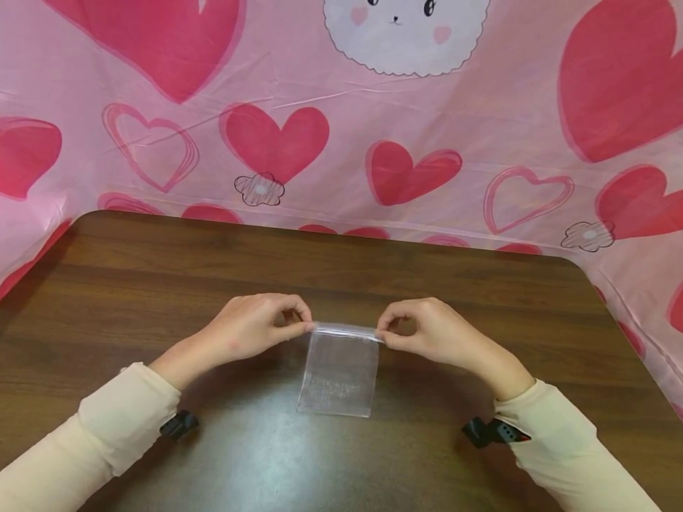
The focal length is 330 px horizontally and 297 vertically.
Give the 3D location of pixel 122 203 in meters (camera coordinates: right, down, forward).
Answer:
(-0.416, -0.111, 0.619)

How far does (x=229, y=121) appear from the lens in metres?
0.47

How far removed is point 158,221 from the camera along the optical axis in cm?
63.6

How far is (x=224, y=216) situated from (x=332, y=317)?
309 millimetres

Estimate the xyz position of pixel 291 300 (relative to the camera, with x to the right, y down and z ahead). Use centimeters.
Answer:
(-5.9, 5.8, 39.0)

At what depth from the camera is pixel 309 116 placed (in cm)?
46.7

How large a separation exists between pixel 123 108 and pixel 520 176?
624mm

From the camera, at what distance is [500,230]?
0.65 m

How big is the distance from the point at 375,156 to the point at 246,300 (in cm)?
30.6

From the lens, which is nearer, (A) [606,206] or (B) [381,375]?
(B) [381,375]

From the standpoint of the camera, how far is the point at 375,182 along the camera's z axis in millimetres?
542

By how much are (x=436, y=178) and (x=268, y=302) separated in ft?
1.17

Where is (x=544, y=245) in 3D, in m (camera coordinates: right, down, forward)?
(0.415, -0.025, 0.680)

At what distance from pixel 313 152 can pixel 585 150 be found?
41.2 cm

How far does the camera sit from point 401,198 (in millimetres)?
577

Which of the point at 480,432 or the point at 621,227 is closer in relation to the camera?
the point at 480,432

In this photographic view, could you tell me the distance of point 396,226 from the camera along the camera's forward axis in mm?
642

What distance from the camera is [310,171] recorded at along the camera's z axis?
54.2 centimetres

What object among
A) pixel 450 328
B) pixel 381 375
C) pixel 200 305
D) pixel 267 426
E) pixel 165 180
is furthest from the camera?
pixel 165 180

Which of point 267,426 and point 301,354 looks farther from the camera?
point 301,354

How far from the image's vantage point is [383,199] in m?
0.58

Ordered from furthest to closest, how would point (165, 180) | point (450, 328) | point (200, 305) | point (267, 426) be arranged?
point (165, 180)
point (200, 305)
point (267, 426)
point (450, 328)

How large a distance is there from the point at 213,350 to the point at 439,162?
0.43m
